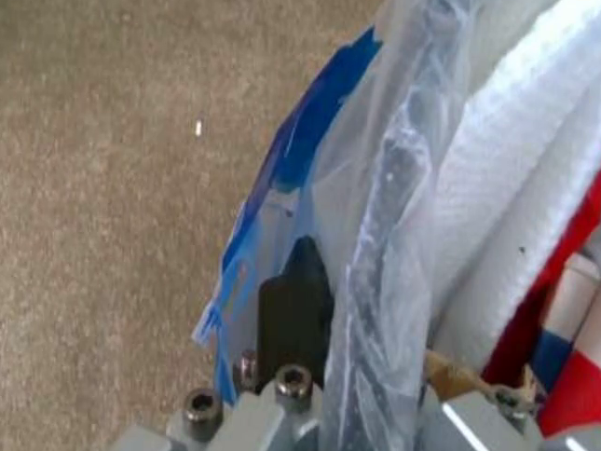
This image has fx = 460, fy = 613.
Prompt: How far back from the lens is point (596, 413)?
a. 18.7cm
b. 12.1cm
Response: b

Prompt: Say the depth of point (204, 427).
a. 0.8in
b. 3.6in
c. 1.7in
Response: b

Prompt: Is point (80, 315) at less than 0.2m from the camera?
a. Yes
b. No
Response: b

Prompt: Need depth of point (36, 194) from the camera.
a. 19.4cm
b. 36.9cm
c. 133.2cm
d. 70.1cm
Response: b

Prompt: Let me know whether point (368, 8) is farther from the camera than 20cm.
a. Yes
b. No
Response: a

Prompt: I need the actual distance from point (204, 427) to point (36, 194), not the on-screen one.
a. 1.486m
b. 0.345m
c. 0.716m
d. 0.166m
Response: b

